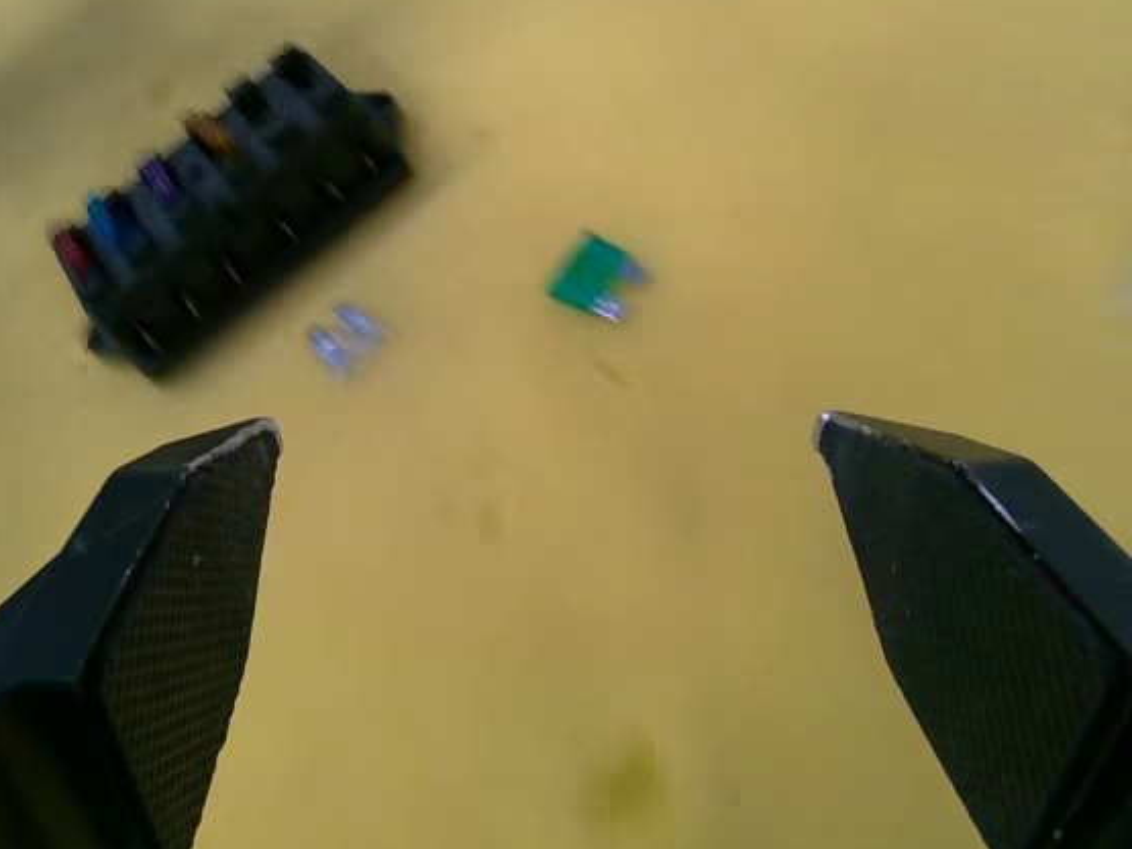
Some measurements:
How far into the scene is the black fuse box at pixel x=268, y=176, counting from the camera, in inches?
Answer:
8.0 in
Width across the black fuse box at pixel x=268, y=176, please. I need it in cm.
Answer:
4.3 cm
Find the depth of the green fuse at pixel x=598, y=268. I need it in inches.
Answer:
7.1 in
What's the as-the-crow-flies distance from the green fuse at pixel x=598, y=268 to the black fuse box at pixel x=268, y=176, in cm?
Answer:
8.8 cm
